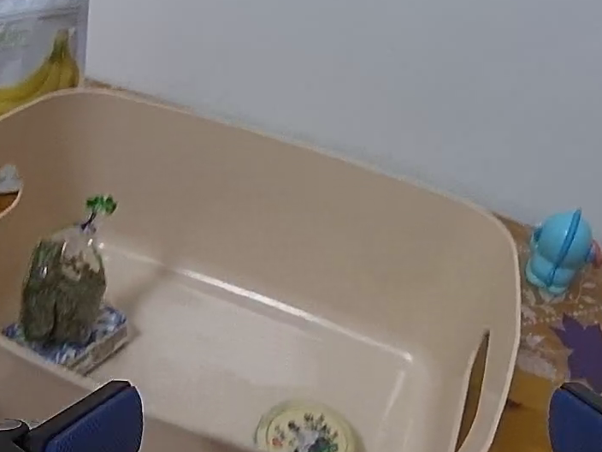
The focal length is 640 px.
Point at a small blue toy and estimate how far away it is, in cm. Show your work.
Location: (562, 242)
Endpoints: (538, 226), (577, 273)
Apparent span = √((577 - 538)² + (273 - 226)²) = 61 px
Physical span ≈ 5.0 cm
Depth = focal length · physical span / apparent span = 640 · 5.0 / 61 = 52.5 cm
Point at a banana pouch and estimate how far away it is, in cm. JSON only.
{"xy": [6, 53], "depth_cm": 41.5}
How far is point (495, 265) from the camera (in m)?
0.340
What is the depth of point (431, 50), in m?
0.547
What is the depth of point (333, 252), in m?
0.394
